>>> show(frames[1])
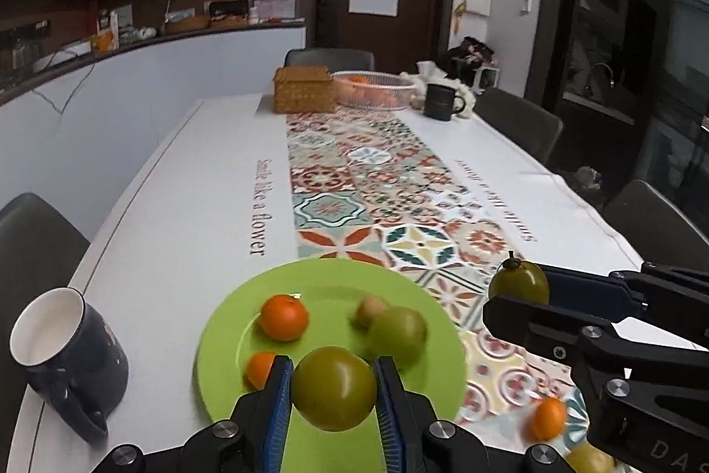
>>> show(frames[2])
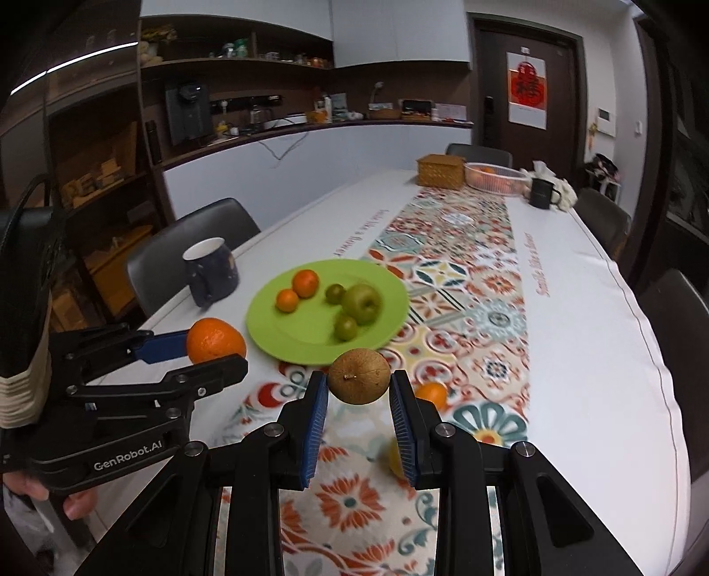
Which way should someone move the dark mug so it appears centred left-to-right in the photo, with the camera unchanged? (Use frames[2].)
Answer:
right
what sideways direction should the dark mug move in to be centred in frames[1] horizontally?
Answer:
right
